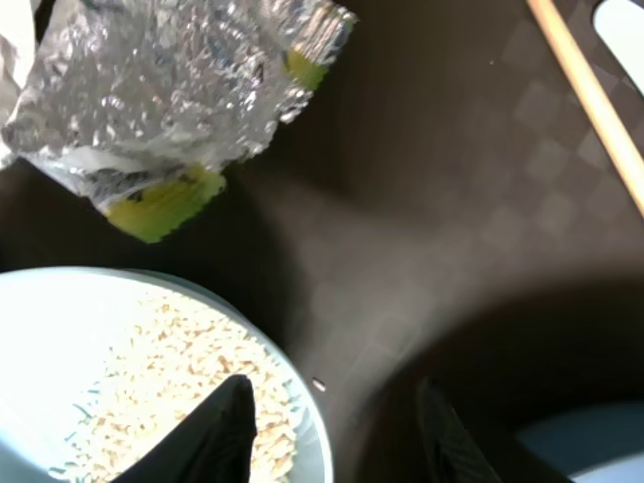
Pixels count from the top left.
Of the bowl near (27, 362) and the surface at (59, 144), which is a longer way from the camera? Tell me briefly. Looks like the bowl near (27, 362).
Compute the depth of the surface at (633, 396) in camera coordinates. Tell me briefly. Maybe 15 centimetres.
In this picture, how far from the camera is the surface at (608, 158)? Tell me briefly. 13 centimetres, roughly.
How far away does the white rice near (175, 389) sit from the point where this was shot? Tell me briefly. About 13 centimetres from the camera.
